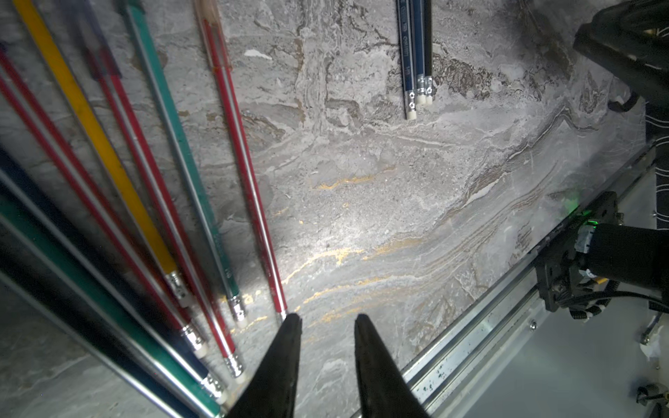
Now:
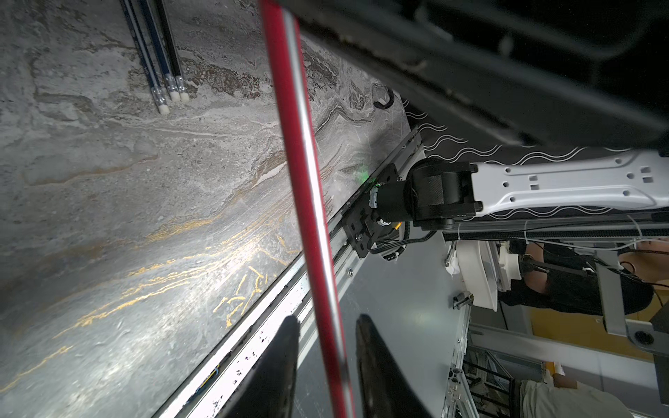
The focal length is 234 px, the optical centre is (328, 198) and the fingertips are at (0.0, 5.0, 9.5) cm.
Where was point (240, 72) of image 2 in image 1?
[476, 66]
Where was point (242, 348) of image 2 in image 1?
[422, 378]
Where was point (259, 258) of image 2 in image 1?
[452, 288]
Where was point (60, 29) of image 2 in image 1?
[349, 29]
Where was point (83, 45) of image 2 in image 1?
[361, 46]
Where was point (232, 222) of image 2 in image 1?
[438, 245]
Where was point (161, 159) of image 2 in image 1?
[396, 169]
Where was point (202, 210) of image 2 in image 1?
[417, 228]
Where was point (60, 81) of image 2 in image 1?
[342, 86]
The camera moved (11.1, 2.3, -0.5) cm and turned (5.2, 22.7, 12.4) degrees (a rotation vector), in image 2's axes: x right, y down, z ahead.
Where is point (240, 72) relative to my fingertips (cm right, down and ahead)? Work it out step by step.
Same point in image 1: (476, 66)
Lens distortion: small
With the camera's turn undone = (476, 66) rotated by (-5.2, -22.7, -12.4) degrees = (341, 92)
Shift in x = 341 - 240 = 101 px
Pixels from centre = 341 - 328 = 13 px
Depth = (focal length * move right - pixels from centre * move ahead) / shift = (234 * 11.1 - 13 * (-0.5)) / 101 = (2597.4 - (-6.5)) / 101 = 2603.9 / 101 = 25.8 cm
Right of the camera ≈ -9.8 cm
Down from the camera ≈ -13.0 cm
Offset = (right, down, depth) - fingertips = (-9.8, -13.0, 25.8) - (0.0, 5.0, 9.5) = (-9.8, -18.0, 16.3) cm
Is that point where the fingertips would close? no
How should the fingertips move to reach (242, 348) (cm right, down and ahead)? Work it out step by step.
Same point in image 1: (422, 378)
Lens distortion: small
With the camera's turn undone = (422, 378) rotated by (-5.2, -22.7, -12.4) degrees = (365, 378)
Shift in x = 365 - 242 = 123 px
Pixels from centre = 365 - 328 = 37 px
Depth = (focal length * move right - pixels from centre * move ahead) / shift = (234 * 11.1 - 37 * (-0.5)) / 123 = (2597.4 - (-18.5)) / 123 = 2615.9 / 123 = 21.3 cm
Right of the camera ≈ -7.9 cm
Down from the camera ≈ 12.9 cm
Offset = (right, down, depth) - fingertips = (-7.9, 12.9, 21.3) - (0.0, 5.0, 9.5) = (-7.9, 7.9, 11.8) cm
Is that point where the fingertips would close? no
